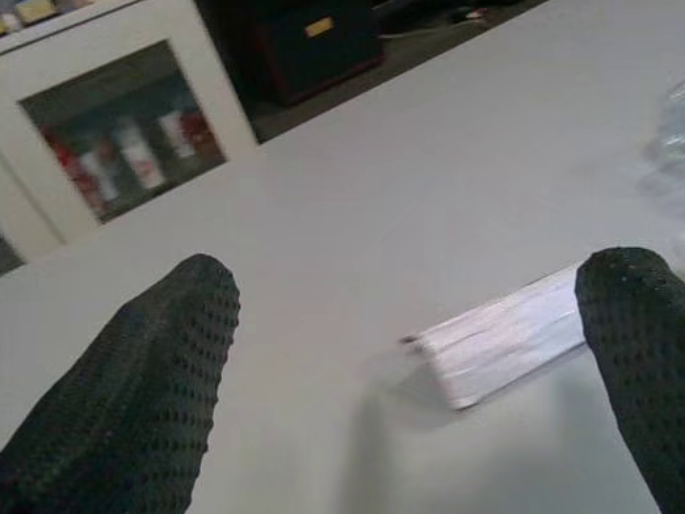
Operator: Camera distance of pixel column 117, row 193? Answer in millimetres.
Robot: 925 mm from the camera.
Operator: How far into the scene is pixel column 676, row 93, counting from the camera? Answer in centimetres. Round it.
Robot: Depth: 26 cm.
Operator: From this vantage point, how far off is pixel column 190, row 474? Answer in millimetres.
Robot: I'd estimate 78 mm.
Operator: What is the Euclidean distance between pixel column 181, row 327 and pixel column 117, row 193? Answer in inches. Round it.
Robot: Straight line: 37 in.
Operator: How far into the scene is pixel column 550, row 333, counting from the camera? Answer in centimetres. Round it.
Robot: Looks like 19 cm.
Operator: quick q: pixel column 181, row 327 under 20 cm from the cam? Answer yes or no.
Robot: Yes.
